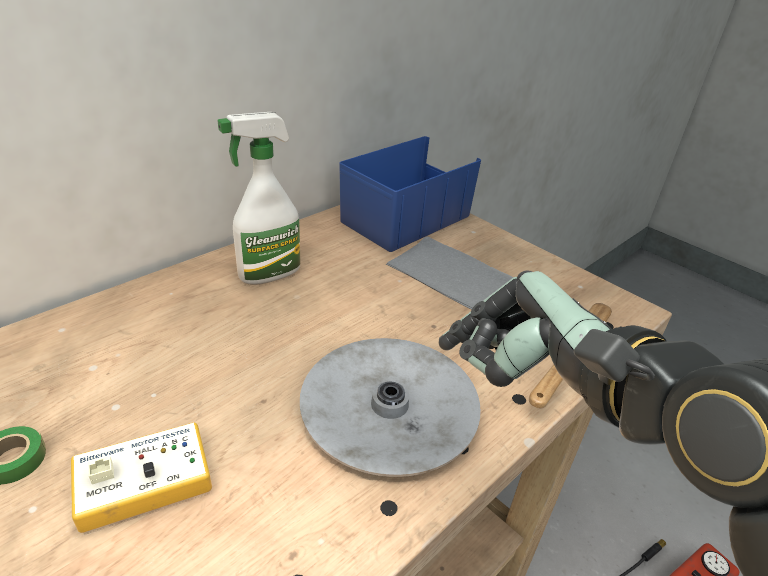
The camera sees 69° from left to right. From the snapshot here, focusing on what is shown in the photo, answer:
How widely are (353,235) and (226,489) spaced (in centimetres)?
56.2

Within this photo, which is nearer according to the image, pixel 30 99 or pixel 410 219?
pixel 30 99

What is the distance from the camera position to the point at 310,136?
1.032m

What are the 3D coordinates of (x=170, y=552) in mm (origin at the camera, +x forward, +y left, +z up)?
(541, 207, -257)

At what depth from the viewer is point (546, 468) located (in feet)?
3.680

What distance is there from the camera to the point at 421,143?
1151mm

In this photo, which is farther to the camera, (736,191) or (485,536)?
(736,191)

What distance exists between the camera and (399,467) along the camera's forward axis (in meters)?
0.617

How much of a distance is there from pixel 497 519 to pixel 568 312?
1.054 m

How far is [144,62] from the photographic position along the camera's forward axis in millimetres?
768

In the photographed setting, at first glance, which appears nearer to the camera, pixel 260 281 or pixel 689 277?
pixel 260 281

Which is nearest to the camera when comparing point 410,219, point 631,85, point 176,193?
point 176,193

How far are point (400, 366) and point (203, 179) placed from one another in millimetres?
456

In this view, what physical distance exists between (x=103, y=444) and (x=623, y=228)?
2.430 metres

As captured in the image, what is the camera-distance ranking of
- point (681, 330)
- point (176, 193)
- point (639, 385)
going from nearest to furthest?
point (639, 385) → point (176, 193) → point (681, 330)

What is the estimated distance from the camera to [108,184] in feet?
2.664

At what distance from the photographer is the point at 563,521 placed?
157.1 centimetres

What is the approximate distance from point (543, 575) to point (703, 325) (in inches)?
56.58

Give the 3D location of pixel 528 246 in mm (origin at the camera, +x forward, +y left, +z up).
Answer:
(1060, -275, 79)

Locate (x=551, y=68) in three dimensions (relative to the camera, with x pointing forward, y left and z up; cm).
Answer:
(149.9, -45.1, 59.0)

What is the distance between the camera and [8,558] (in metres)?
0.526

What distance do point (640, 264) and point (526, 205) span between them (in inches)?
49.51

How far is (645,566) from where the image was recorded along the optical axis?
58.27 inches
